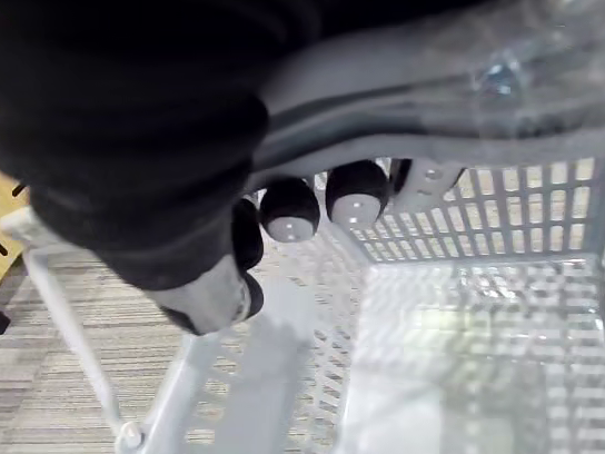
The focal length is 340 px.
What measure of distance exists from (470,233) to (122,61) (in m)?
0.29

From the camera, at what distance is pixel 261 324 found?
8.80 inches

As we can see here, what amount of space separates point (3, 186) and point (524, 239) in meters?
1.06

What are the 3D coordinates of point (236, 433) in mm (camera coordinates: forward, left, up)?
(184, 37, -115)

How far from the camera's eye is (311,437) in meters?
0.27

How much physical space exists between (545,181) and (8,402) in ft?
2.79

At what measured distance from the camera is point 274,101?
0.232 ft

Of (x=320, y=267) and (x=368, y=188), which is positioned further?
(x=320, y=267)

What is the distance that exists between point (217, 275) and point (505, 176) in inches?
9.96

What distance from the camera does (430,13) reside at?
6.0cm

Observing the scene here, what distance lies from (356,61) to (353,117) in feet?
0.04

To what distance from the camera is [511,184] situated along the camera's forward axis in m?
0.26

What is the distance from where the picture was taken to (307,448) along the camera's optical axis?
268 mm

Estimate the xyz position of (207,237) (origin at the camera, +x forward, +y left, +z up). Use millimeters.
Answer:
(69, 20, -2)

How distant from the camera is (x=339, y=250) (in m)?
0.32

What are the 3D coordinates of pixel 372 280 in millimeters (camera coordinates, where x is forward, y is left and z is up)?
(351, -72, -56)

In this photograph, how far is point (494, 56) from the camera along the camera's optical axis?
5.9 centimetres

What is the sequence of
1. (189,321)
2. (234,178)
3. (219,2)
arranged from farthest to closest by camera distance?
(189,321) > (234,178) > (219,2)

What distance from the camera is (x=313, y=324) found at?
0.28 meters

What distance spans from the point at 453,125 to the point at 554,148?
0.02 m

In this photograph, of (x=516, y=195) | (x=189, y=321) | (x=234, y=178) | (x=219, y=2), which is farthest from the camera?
(x=516, y=195)

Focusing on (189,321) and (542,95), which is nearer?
(542,95)
